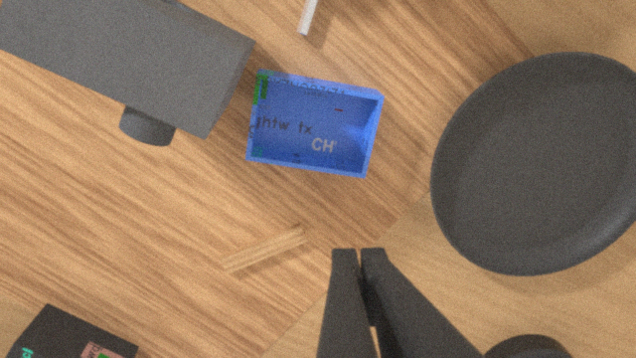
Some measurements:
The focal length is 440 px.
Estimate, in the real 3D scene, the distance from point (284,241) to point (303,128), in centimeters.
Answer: 8.5 cm
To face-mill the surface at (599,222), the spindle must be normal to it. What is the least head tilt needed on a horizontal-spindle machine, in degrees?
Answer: 57 deg
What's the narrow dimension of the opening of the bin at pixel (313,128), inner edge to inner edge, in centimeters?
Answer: 4.9 cm
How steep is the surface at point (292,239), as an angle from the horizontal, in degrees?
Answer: 0 deg
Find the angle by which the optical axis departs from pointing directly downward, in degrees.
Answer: 21 deg
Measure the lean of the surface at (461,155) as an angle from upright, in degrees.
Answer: 90 deg
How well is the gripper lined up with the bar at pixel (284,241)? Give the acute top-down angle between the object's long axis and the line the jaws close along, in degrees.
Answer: 21 deg
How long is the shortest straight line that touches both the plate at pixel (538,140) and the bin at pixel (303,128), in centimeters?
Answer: 4.4 cm
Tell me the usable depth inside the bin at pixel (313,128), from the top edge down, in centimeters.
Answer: 2.3 cm
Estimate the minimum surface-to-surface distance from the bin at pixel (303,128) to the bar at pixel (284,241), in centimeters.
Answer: 5.0 cm
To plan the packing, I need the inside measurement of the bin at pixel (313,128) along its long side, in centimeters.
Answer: 7.3 cm
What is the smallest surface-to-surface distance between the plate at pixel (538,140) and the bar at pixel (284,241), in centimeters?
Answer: 9.3 cm
